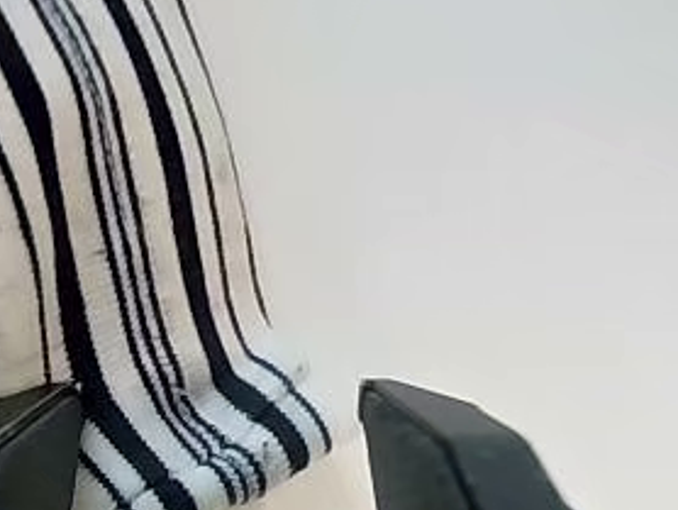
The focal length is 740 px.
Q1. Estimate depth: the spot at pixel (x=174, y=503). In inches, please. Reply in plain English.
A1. In camera coordinates, the spot at pixel (x=174, y=503) has a depth of 3.8 in.

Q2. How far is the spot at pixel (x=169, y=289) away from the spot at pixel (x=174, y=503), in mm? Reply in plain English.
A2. The estimated distance from the spot at pixel (x=174, y=503) to the spot at pixel (x=169, y=289) is 31 mm.

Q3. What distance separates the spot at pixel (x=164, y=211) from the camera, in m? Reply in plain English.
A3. The spot at pixel (x=164, y=211) is at a depth of 0.108 m.

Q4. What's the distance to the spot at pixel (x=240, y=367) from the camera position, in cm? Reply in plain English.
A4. The distance between the lens and the spot at pixel (x=240, y=367) is 11.1 cm.

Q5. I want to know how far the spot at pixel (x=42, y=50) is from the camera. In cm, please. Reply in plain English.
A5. In camera coordinates, the spot at pixel (x=42, y=50) has a depth of 9.5 cm.

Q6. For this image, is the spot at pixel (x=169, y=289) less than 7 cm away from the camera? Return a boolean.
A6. False

